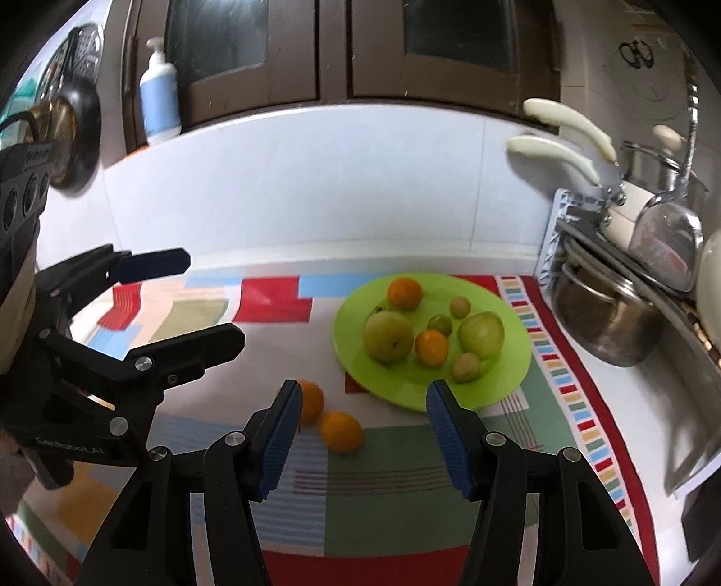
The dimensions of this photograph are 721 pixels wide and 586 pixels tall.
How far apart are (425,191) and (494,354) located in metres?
0.225

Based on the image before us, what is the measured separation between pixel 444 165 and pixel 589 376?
1.058 feet

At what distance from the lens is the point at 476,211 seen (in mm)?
356

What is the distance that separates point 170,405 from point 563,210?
0.554 m

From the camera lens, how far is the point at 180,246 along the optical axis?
0.363 metres

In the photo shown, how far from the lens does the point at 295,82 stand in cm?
28.8

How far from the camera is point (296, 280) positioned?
0.379m

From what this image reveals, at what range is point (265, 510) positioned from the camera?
15.7 cm

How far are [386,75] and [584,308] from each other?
1.347 feet

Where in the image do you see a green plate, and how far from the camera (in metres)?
(509, 383), 0.228 metres

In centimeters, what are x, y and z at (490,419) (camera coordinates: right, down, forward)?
(11.4, 9.9, 22.0)

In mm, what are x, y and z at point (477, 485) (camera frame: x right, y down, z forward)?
(31, 49, 61)

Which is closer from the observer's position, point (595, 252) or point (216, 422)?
point (216, 422)

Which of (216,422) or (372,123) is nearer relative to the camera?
(216,422)

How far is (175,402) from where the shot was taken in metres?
0.230

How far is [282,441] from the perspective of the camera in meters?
0.086

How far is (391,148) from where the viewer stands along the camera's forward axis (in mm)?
303

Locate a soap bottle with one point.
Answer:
[159, 97]

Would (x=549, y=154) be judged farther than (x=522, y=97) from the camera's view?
No
